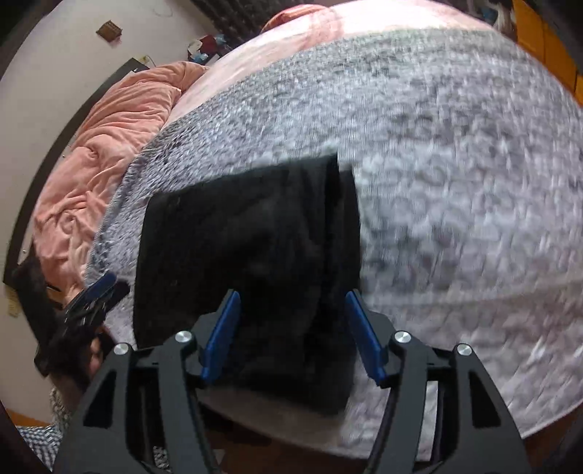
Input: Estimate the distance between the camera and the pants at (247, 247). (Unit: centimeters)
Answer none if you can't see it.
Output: Close to 17 cm.
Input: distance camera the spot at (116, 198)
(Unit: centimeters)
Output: Roughly 61 cm from the viewpoint.
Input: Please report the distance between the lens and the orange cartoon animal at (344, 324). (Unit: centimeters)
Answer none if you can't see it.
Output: none
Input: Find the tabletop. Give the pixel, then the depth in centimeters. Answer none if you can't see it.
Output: none
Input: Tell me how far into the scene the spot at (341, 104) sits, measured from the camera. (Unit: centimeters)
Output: Somewhere near 29 cm.
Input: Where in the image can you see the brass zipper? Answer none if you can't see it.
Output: none
